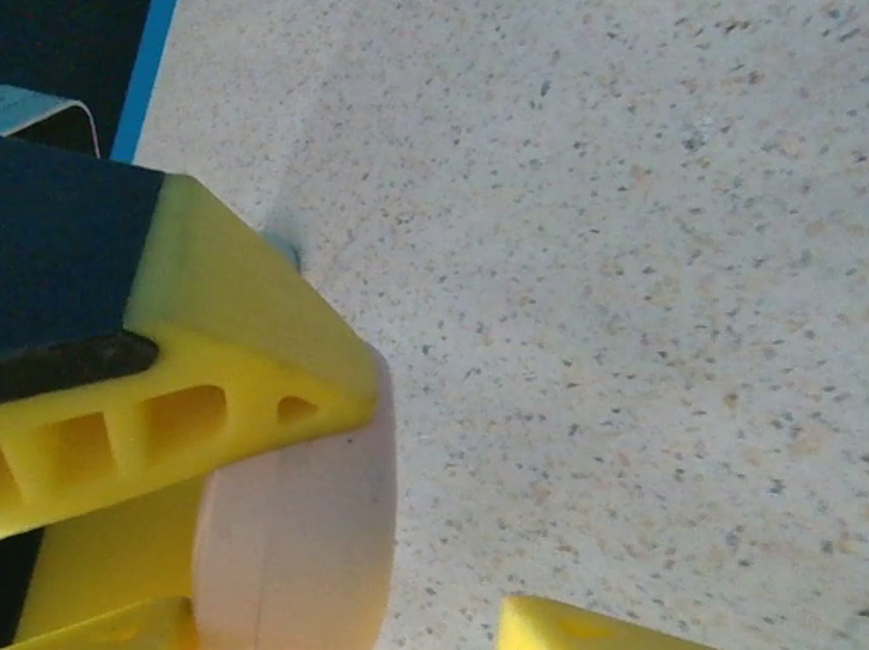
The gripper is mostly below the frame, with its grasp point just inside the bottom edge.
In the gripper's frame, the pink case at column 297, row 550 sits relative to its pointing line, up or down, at 0.017 m up.
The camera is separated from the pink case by 0.083 m.
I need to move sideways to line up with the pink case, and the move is 0.006 m left.
